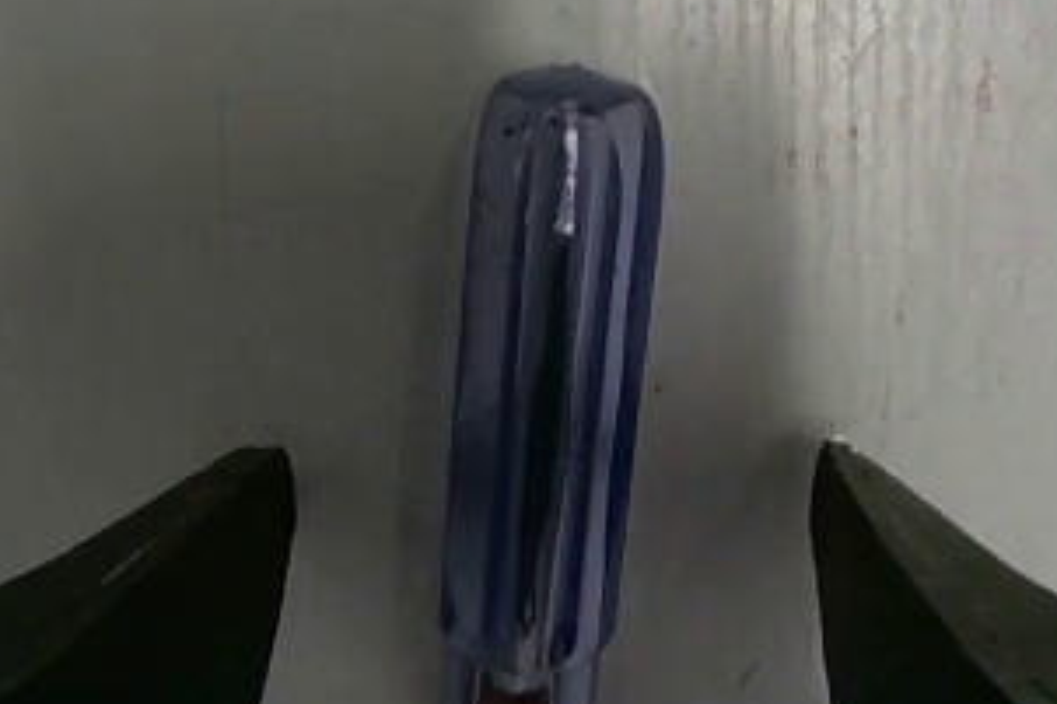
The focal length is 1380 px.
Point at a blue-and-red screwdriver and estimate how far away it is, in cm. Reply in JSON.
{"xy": [547, 344], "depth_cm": 13.1}
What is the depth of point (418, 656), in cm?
15.6
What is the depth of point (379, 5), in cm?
13.6
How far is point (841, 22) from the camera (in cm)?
13.9
